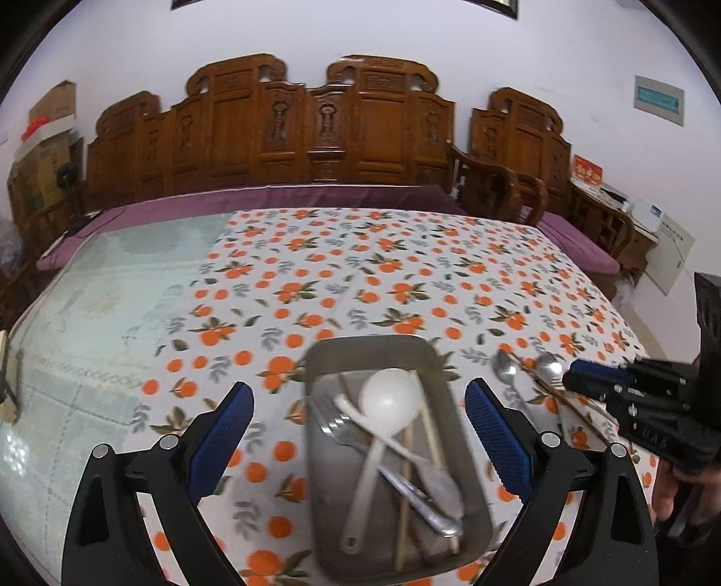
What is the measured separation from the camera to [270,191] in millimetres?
1030

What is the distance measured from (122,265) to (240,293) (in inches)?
13.44

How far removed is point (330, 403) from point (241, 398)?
0.169 m

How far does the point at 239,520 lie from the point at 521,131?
1720mm

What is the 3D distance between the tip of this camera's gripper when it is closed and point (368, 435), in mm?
132

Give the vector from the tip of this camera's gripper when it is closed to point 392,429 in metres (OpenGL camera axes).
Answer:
(0.029, -0.072, -0.094)

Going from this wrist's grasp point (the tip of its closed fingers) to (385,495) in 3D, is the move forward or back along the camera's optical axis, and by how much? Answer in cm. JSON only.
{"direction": "forward", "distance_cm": 6.1}

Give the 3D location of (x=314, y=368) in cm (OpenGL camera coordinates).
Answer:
(-4.3, -5.9, -25.7)

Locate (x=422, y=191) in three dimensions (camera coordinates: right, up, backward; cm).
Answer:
(27.4, 50.2, -111.7)

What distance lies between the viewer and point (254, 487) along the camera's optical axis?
18.6cm

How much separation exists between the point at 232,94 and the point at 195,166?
15.46 inches

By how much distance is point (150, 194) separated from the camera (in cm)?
105.5

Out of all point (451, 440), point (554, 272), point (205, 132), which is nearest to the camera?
point (451, 440)

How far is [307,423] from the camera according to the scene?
9.29 inches

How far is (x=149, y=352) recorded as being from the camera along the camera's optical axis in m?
0.280

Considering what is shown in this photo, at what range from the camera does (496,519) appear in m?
0.168

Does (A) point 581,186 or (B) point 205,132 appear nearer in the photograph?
(B) point 205,132

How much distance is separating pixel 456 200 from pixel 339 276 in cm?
89.1

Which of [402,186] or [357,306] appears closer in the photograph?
[357,306]

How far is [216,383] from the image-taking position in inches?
10.23

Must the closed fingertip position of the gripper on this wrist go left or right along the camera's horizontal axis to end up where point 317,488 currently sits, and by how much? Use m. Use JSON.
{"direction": "left", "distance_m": 0.035}

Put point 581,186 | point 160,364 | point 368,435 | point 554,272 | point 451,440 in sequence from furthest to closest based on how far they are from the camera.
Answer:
point 581,186
point 554,272
point 160,364
point 368,435
point 451,440

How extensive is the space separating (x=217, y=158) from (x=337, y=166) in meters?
0.581

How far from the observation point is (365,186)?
1109 millimetres

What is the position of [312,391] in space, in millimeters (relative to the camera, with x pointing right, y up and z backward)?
(-47, -84, -264)

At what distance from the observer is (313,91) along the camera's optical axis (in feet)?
3.153
